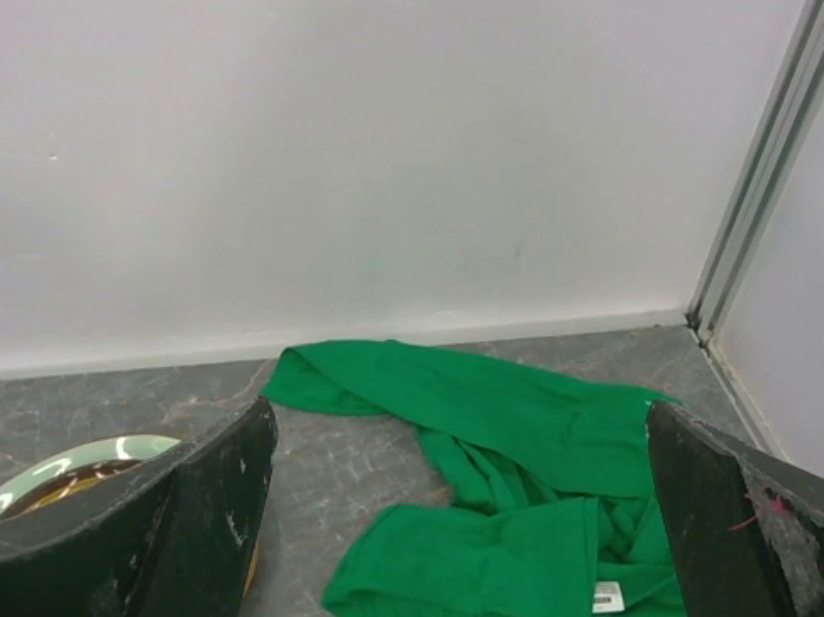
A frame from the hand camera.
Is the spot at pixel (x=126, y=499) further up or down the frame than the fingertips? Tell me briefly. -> The spot at pixel (x=126, y=499) is further down in the frame.
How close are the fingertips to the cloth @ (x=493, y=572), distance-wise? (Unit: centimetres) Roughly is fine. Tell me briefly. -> The straight-line distance between the gripper tips and the cloth @ (x=493, y=572) is 32 cm.
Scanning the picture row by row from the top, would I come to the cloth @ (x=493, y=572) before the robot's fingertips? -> No.
